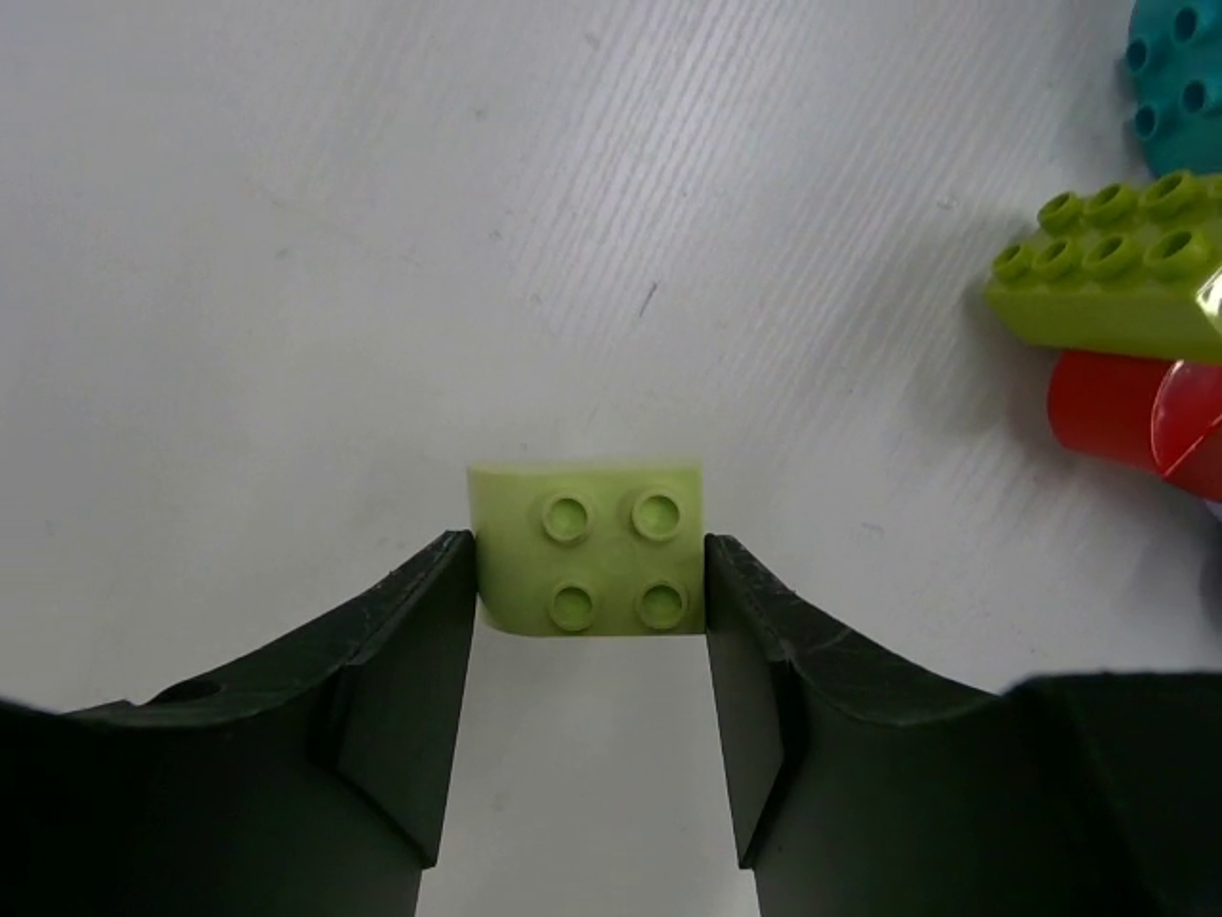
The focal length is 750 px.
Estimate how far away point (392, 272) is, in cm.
19.8
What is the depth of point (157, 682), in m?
0.21
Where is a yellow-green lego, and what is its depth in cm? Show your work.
Location: (587, 549)
Edge pixels: (585, 466), (587, 636)
Apparent size = √((587 − 585)² + (636 − 466)²) = 170 px
Physical size ≈ 3.2 cm
Depth = focal length × physical size / apparent size = 750 × 3.2 / 170 = 14.1 cm
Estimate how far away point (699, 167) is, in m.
0.19
